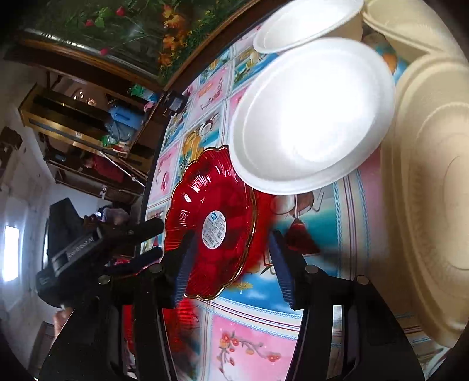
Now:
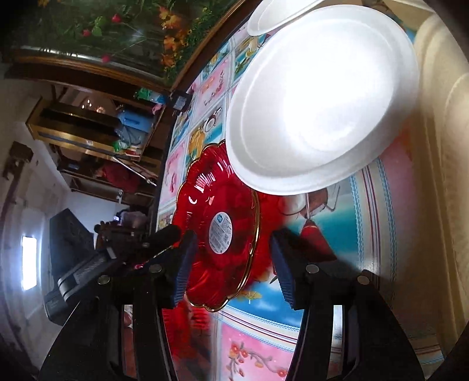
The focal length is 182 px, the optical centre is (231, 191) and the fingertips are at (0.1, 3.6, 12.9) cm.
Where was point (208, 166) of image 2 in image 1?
[206, 168]
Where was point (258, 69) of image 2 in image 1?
[263, 86]
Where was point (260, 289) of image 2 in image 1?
[251, 280]
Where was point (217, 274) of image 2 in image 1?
[209, 267]
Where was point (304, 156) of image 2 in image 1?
[298, 165]
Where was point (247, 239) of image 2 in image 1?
[241, 235]
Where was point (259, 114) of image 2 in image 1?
[260, 125]
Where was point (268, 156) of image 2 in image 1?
[266, 163]
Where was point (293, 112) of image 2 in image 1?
[290, 125]
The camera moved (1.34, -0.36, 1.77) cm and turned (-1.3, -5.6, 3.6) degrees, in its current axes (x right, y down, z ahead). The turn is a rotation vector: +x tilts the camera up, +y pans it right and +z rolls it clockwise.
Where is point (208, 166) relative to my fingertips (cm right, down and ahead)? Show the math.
Same point in image 1: (206, 168)
Lens distortion: small
Corrected for the turn = (206, 168) rotated by (1.3, 5.6, -3.6) degrees = (222, 165)
Parallax in x = 222 - 208 = 14 px
Pixels from centre = 222 - 231 = -9 px
Depth = (focal length · move right - pixels from centre · move ahead) / parallax = (182 · 1.34 - (-9) · 1.77) / 14 = (243.88 - (-15.93)) / 14 = 259.81 / 14 = 18.6 cm
Right of the camera ≈ -2.5 cm
Down from the camera ≈ -2.6 cm
Offset = (right, down, depth) - fingertips = (-2.5, -2.6, 18.6) - (0.1, 3.6, 12.9) = (-2.6, -6.2, 5.7) cm
Would the fingertips close on that exact spot? no
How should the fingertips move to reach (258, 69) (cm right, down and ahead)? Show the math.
Same point in image 1: (263, 86)
Lens distortion: too large to triangulate
Depth by eye ≈ 11.5 cm
Right of the camera ≈ 2.1 cm
Down from the camera ≈ -9.3 cm
Offset = (right, down, depth) - fingertips = (2.1, -9.3, 11.5) - (0.1, 3.6, 12.9) = (2.0, -12.9, -1.4) cm
Would the fingertips close on that exact spot? no
